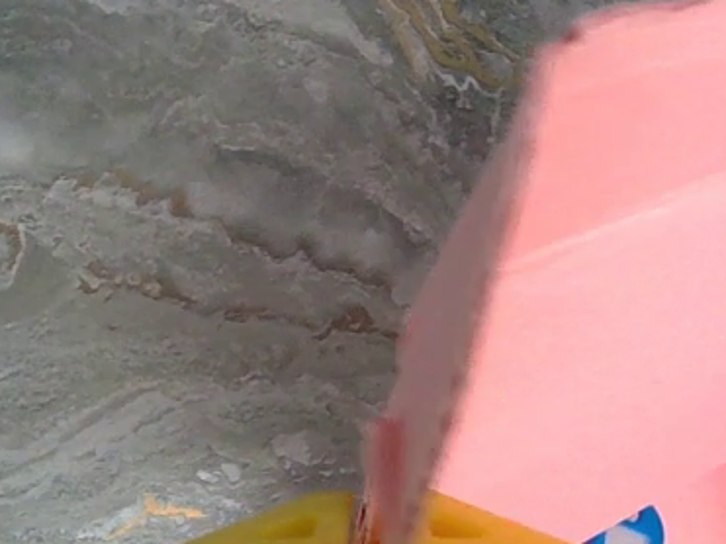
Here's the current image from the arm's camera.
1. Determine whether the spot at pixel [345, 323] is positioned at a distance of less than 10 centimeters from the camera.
no
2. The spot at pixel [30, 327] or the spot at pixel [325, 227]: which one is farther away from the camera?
It's the spot at pixel [325, 227].
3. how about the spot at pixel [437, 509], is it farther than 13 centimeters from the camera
no
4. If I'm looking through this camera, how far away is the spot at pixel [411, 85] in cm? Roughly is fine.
The depth is 19 centimeters.
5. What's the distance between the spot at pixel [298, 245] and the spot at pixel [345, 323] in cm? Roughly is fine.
It's about 2 centimeters.
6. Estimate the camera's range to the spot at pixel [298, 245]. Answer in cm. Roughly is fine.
I'd say 18 centimeters.
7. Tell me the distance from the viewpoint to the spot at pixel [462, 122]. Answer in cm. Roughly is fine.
Maybe 20 centimeters.
